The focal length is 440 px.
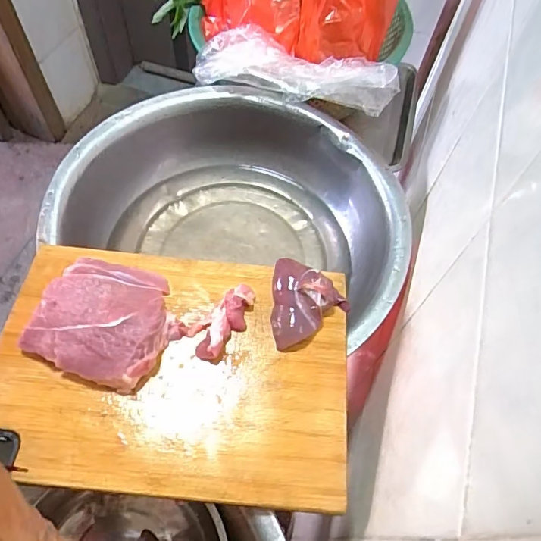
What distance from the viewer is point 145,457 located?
14.67 inches

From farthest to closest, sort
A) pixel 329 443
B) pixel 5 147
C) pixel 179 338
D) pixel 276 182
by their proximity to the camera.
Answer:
pixel 5 147 → pixel 276 182 → pixel 179 338 → pixel 329 443

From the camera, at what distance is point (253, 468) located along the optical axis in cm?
37.3

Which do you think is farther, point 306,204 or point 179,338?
point 306,204

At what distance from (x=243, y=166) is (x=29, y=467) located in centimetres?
49.3

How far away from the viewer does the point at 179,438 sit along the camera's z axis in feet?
1.26

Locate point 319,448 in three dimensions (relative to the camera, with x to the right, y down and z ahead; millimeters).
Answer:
(42, 155, 386)

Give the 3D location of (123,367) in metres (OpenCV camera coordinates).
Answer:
(-0.127, 0.083, 0.383)

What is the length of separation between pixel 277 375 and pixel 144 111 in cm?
42.7

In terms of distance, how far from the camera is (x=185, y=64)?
5.141 feet

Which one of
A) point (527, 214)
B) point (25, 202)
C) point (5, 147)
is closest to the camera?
point (527, 214)

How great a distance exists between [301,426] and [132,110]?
18.71 inches

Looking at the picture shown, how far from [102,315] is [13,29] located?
134.5 cm

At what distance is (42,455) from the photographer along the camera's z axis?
37.0cm

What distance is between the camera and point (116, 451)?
37.3 cm

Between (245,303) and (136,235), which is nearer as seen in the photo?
(245,303)

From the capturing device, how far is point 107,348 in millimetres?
386

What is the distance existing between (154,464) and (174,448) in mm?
20

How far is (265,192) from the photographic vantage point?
0.70m

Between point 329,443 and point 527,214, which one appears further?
point 527,214

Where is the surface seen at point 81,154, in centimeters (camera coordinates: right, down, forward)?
(-24.0, -14.6, 56.3)

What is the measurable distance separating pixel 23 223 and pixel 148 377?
1.08 m

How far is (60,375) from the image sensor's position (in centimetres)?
40.6
